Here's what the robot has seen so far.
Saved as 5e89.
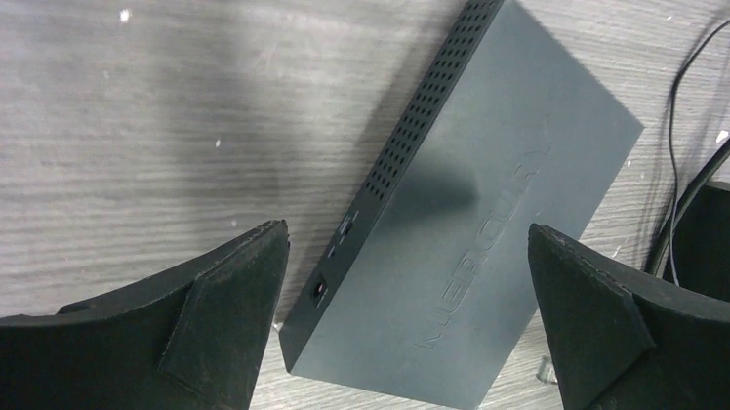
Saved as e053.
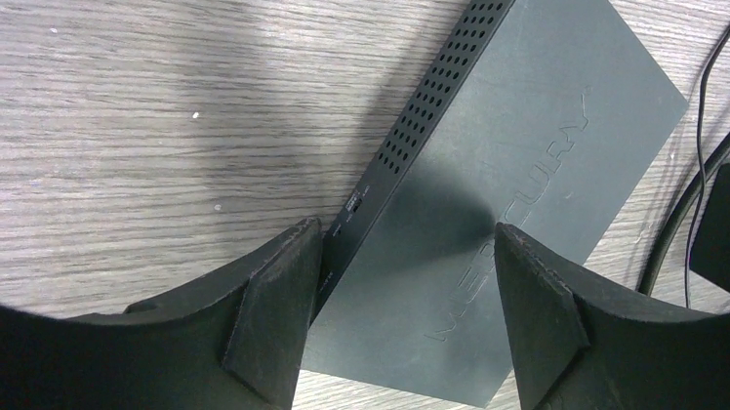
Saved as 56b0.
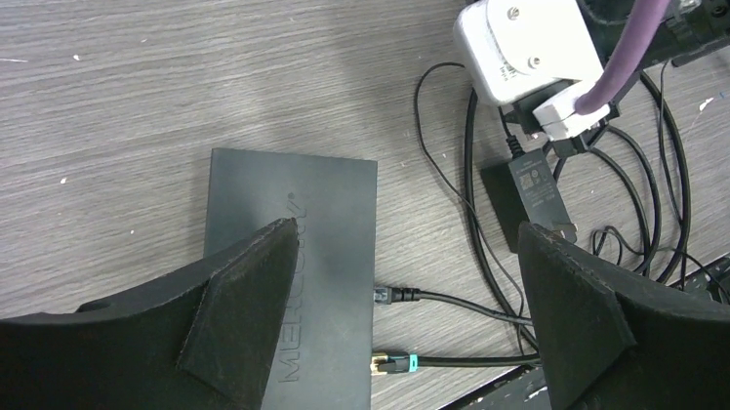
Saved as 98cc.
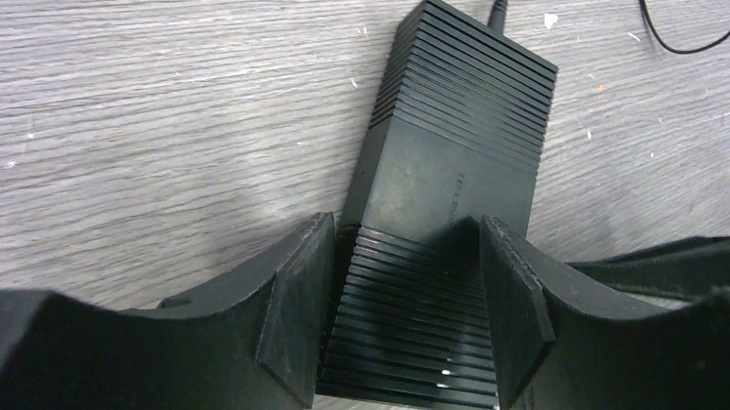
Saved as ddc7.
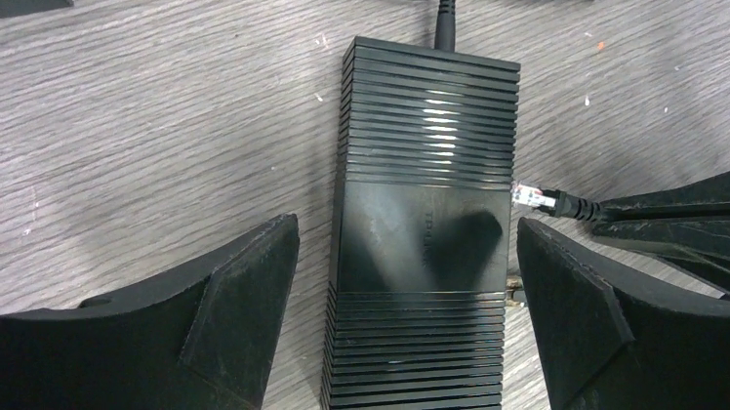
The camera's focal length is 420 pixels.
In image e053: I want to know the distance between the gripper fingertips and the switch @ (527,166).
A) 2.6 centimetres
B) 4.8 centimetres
B) 4.8 centimetres
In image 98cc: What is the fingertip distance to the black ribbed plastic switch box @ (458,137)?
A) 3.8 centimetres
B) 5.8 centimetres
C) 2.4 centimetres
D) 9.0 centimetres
A) 3.8 centimetres
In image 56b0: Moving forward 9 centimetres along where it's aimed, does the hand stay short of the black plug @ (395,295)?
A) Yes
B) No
B) No
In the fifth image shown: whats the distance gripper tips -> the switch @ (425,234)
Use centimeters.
0.7 centimetres.
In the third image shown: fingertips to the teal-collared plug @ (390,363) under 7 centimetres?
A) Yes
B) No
B) No
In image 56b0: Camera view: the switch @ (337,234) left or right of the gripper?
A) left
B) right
A) left
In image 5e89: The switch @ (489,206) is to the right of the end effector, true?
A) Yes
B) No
A) Yes
